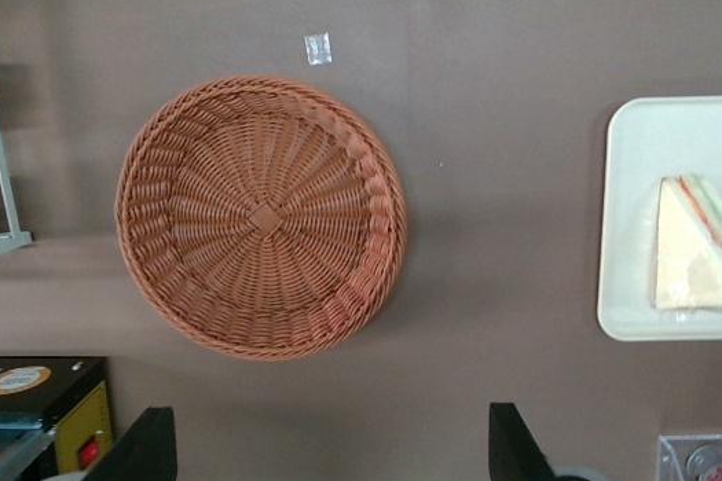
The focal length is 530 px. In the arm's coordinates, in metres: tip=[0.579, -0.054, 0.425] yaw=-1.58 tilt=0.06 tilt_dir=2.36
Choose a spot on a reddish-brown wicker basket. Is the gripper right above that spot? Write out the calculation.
Reddish-brown wicker basket: at (261, 210)
Where the gripper would land: (370, 189)
Offset right in the picture ≈ -0.118 m
Offset up in the picture ≈ -0.025 m
Picture right, in the arm's axes = (cos(yaw), sin(yaw)) = (cos(-1.58), sin(-1.58)) = (-0.009, -1.000)
Picture up, in the arm's axes = (-sin(yaw), cos(yaw)) = (1.000, -0.009)
Move = offset right · picture right + offset up · picture up = -0.118 · (-0.009, -1.000) + (-0.025) · (1.000, -0.009) = (-0.024, 0.118) m
New position = tip + move = (0.579, -0.054) + (-0.024, 0.118) = (0.555, 0.064) m
Distance to move = √((-0.024)² + 0.118²) = 0.120 m
Lined up (within 0.02 m)? 0.120 ≥ 0.02, so no
